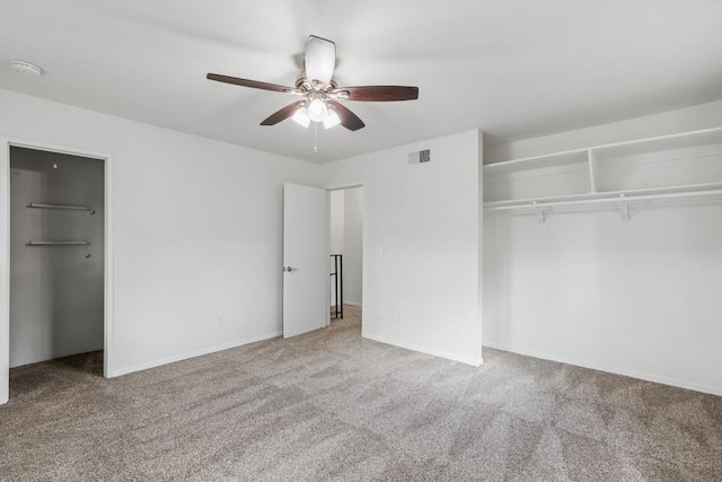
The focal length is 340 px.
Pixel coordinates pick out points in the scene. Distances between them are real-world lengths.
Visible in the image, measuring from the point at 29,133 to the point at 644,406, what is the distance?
5.39 metres

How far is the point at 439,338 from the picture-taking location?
3875 mm

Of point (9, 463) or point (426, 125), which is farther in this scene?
point (426, 125)

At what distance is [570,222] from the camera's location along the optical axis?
3582 millimetres

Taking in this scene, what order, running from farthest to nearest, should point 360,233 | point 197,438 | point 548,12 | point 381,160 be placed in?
point 360,233
point 381,160
point 197,438
point 548,12

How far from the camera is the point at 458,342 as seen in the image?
3717 millimetres

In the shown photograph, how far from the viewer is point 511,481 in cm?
185

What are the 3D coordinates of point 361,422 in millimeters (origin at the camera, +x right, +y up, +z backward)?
(4, -1291, -2430)

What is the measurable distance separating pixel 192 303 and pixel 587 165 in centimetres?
442

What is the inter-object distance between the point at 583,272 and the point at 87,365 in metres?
5.23

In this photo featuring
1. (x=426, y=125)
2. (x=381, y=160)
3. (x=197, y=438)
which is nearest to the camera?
(x=197, y=438)

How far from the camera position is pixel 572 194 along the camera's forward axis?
3438 mm

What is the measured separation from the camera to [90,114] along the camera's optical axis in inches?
123

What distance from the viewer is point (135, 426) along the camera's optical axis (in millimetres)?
2375

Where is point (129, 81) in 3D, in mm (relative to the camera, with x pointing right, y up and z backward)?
(-1737, 1191, -2561)

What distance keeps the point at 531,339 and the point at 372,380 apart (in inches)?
76.6

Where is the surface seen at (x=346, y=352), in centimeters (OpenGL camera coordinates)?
(-16, -129, -395)

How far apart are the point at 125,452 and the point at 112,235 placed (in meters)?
1.98

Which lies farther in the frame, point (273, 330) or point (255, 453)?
point (273, 330)

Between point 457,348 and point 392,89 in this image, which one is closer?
point 392,89

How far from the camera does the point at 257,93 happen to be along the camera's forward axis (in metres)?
2.72

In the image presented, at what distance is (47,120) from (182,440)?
112 inches

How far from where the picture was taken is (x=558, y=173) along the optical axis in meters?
3.66
